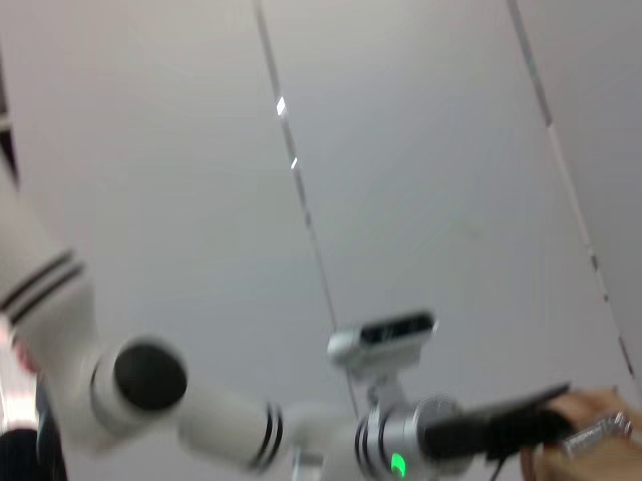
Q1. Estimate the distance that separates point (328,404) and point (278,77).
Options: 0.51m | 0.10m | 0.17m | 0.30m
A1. 0.51m

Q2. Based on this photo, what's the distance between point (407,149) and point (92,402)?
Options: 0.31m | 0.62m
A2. 0.62m

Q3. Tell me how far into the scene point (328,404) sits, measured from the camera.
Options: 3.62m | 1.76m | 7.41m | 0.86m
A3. 0.86m

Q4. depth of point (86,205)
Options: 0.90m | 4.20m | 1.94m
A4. 0.90m

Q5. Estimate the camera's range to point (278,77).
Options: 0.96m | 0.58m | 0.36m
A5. 0.96m

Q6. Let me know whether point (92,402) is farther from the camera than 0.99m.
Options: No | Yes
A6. No

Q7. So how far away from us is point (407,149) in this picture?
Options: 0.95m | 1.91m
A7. 0.95m

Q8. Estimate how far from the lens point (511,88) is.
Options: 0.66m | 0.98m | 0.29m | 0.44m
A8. 0.98m

